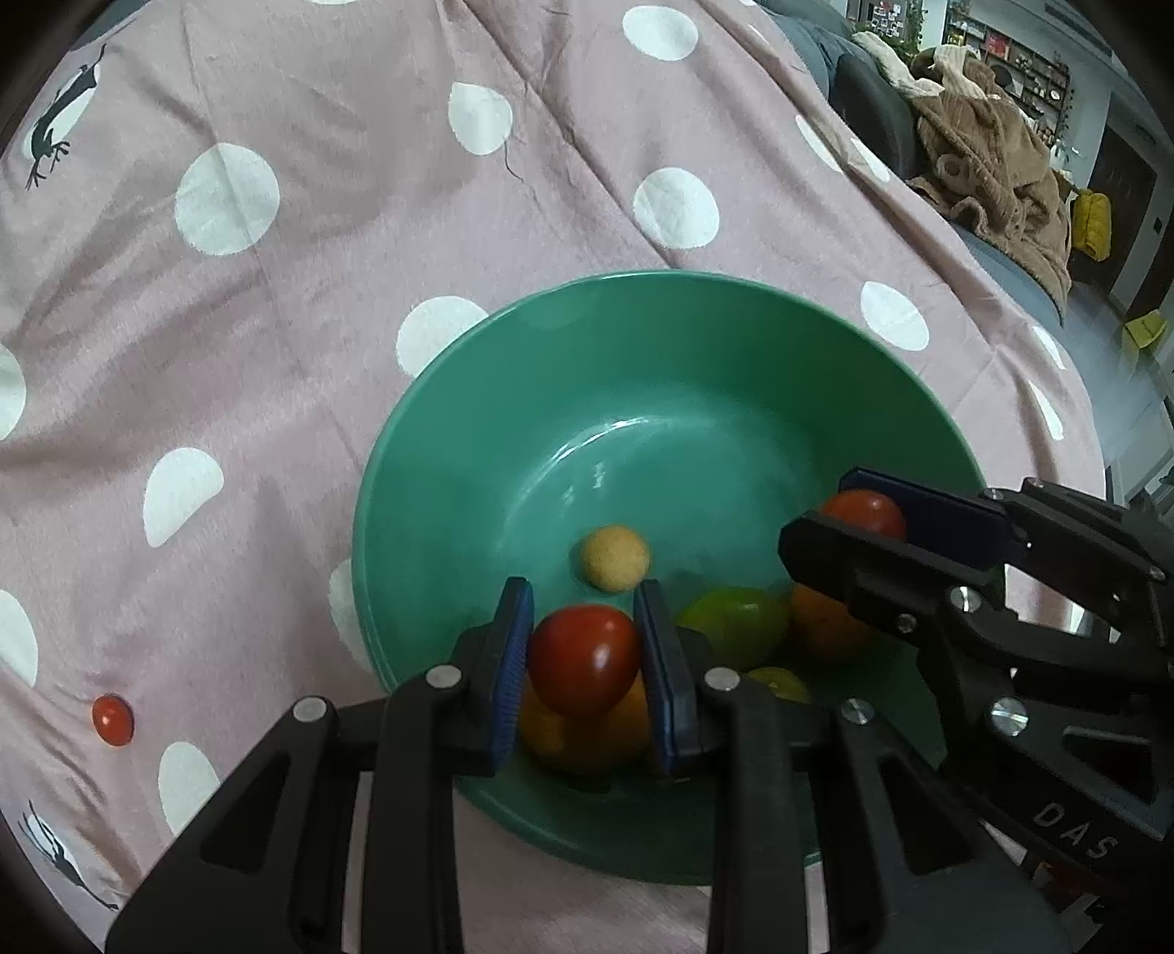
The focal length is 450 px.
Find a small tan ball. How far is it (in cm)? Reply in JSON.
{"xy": [613, 558], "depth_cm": 16.6}
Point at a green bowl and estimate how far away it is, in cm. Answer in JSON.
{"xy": [456, 470], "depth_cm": 15.8}
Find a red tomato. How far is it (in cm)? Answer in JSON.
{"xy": [584, 659], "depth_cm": 9.7}
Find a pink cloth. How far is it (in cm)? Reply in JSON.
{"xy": [331, 257], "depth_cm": 22.9}
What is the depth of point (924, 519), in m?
0.098
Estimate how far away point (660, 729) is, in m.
0.074
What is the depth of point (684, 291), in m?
0.177
